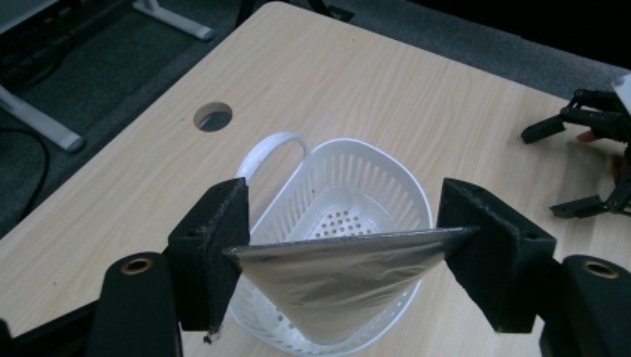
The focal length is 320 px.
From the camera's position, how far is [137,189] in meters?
0.360

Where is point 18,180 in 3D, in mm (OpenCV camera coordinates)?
(-1053, 7, 1137)

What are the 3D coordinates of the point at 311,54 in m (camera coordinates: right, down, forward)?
(-0.006, -0.178, 0.462)

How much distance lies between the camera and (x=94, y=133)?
1229mm

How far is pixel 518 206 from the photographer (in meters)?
0.341

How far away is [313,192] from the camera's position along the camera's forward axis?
30.1cm

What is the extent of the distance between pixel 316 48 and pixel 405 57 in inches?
5.04

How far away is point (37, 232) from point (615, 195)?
0.565 meters

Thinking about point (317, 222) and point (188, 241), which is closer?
point (188, 241)

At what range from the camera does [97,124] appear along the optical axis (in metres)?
1.249

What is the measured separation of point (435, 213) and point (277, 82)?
0.262m

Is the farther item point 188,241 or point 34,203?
point 34,203

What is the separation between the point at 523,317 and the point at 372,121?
34.6cm

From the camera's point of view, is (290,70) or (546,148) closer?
(546,148)

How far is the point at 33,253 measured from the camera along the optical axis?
0.326 m

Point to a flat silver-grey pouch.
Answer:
[335, 280]

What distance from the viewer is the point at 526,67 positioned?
1.315 meters

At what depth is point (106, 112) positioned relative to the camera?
1277mm

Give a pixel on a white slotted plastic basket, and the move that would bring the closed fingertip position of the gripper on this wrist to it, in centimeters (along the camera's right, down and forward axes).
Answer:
[405,182], offset (6.1, -0.5, 13.9)
